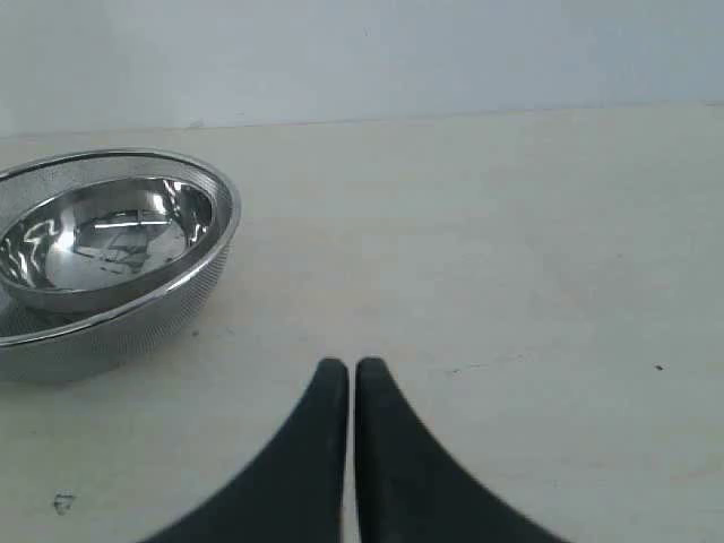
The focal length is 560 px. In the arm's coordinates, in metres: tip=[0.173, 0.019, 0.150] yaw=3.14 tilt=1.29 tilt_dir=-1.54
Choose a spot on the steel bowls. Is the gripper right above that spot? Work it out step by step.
Steel bowls: at (103, 259)
Spot straight below the gripper: below the picture
Error right in the picture ~ -0.193 m
Error up in the picture ~ 0.236 m
Picture right, in the arm's axes = (cos(yaw), sin(yaw)) = (cos(3.14), sin(3.14)) = (-1.000, 0.002)
Picture up, in the arm's axes = (-sin(yaw), cos(yaw)) = (-0.002, -1.000)
Move = error right * picture right + error up * picture up = -0.193 * (-1.000, 0.002) + 0.236 * (-0.002, -1.000) = (0.193, -0.236) m
Goal = tip + move = (0.173, 0.019) + (0.193, -0.236) = (0.366, -0.217) m
Length of the move = sqrt(0.193**2 + (-0.236)**2) = 0.305 m
Lined up (within 0.02 m)? 0.305 >= 0.02, so no
